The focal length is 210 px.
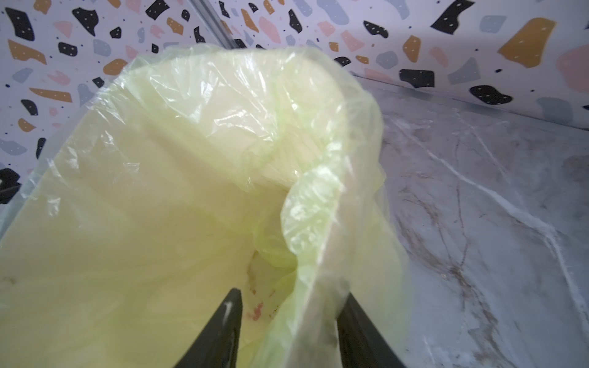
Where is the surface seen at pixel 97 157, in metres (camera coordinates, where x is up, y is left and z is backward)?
(0.020, 0.163, -0.175)

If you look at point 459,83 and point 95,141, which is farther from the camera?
point 459,83

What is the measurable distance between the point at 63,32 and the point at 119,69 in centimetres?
9.5

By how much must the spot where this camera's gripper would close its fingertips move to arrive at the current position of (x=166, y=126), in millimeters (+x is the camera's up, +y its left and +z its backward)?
(97, 109, -90)

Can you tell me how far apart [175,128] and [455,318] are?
0.343 metres

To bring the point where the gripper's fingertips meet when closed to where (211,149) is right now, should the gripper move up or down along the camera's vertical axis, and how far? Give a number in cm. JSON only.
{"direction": "up", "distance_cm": 8.1}

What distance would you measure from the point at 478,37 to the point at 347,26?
0.592 feet

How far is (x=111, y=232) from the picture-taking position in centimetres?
18.7

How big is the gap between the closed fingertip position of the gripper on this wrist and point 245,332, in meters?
0.177

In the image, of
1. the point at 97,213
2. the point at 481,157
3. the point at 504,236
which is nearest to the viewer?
the point at 97,213

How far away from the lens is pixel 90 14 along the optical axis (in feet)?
1.385

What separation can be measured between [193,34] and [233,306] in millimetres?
677

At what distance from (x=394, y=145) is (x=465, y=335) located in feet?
0.763

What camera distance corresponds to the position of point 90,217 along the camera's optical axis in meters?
0.177

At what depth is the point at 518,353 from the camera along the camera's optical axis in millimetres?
202

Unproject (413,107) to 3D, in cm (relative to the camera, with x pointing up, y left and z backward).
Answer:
(11.3, -19.8, -33.3)

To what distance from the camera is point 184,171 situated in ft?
0.700

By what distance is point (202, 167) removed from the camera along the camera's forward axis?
0.216 m

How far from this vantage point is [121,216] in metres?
0.191

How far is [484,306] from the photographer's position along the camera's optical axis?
0.223m

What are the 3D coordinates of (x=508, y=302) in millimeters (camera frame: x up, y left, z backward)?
(-117, -229, -217)

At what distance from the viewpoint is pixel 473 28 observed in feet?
0.807

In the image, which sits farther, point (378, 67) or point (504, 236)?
point (378, 67)

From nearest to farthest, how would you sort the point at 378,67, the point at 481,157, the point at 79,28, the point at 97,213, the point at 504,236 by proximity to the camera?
the point at 97,213 → the point at 504,236 → the point at 481,157 → the point at 378,67 → the point at 79,28

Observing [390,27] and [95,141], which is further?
[390,27]

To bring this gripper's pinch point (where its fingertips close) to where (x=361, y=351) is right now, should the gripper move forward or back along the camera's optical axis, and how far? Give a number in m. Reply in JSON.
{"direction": "back", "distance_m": 0.030}

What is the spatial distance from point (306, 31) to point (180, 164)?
1.183 ft
